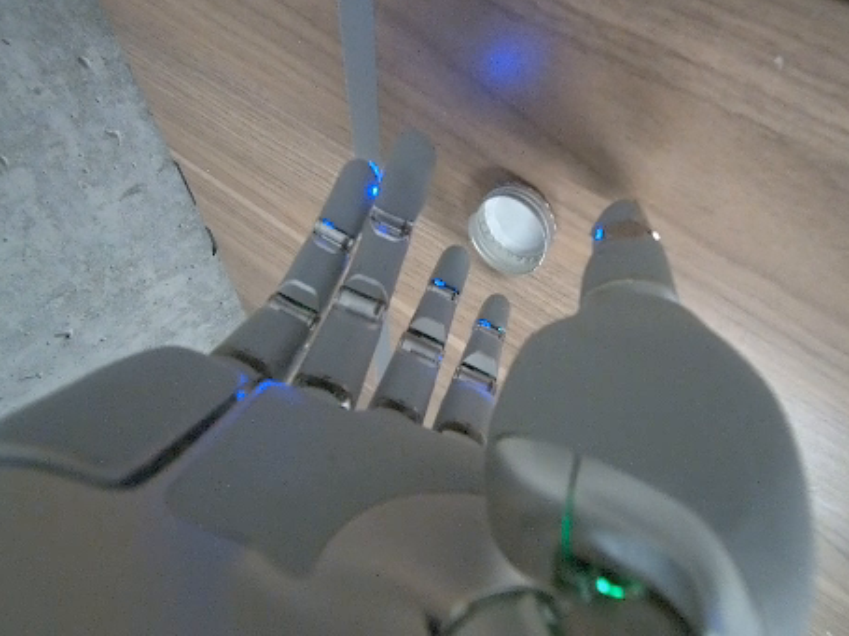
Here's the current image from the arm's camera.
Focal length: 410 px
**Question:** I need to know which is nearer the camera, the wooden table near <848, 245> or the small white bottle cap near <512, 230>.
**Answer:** The wooden table, it seems.

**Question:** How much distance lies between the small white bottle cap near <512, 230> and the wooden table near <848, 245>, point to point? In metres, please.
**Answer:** 0.115 metres

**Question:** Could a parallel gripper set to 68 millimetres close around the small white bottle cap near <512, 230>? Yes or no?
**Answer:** Yes.

